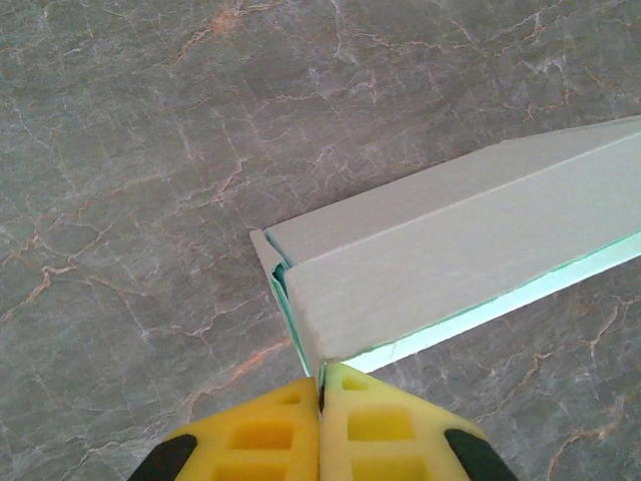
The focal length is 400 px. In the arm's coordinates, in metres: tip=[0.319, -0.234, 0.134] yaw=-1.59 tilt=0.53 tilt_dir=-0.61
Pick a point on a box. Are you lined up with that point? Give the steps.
Box: pixel (451, 261)
Spot straight below the gripper: (253, 303)
Gap right in the image ≈ 0.044 m
Gap up in the image ≈ 0.028 m
Image right, in the arm's axes = (cos(yaw), sin(yaw)) = (cos(-1.59), sin(-1.59)) = (-0.019, -1.000)
Image up, in the arm's axes = (-sin(yaw), cos(yaw)) = (1.000, -0.019)
Move = gap right × image right + gap up × image up = 0.044 × (-0.019, -1.000) + 0.028 × (1.000, -0.019) = (0.027, -0.045) m
Goal = tip + move = (0.319, -0.234) + (0.027, -0.045) = (0.346, -0.279) m
Distance to move = √(0.027² + (-0.045)²) = 0.052 m
Lined up (within 0.02 m)? 0.052 ≥ 0.02, so no
